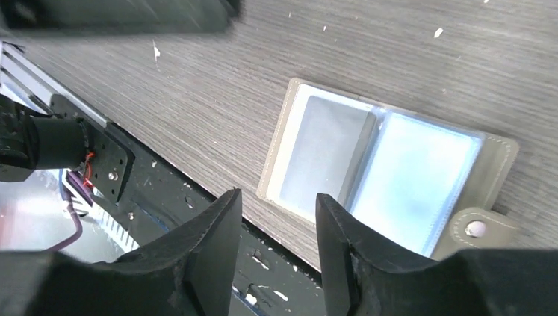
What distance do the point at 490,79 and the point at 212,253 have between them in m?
0.188

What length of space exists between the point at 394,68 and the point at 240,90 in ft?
0.434

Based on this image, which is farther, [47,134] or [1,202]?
[1,202]

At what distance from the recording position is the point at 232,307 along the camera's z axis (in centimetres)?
29.9

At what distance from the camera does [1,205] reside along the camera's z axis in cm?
58.9

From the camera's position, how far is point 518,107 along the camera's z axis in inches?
7.21

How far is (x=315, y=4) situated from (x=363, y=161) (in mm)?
127

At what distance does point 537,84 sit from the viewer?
0.178 metres

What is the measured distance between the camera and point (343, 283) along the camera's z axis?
8.5 centimetres

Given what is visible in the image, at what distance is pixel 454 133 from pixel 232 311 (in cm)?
24.4

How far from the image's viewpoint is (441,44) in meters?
0.204

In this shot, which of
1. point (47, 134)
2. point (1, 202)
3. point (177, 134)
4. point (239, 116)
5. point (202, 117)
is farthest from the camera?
point (1, 202)

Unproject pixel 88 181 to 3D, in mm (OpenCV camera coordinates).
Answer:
(-246, 31, 417)

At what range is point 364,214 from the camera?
0.723ft

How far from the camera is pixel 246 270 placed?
293 millimetres

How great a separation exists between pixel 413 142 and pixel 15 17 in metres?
0.200

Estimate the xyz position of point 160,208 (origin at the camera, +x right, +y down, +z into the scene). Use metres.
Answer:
(-0.130, 0.055, 0.352)

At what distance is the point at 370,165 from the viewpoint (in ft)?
0.715

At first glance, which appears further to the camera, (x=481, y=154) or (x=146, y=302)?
(x=481, y=154)

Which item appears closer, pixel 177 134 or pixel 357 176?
pixel 357 176

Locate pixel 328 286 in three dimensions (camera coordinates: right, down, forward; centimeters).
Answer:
(1.8, 4.6, 11.4)

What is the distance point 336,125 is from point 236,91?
4.17 inches

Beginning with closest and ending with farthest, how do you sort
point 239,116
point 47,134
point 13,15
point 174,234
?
point 174,234 → point 13,15 → point 239,116 → point 47,134
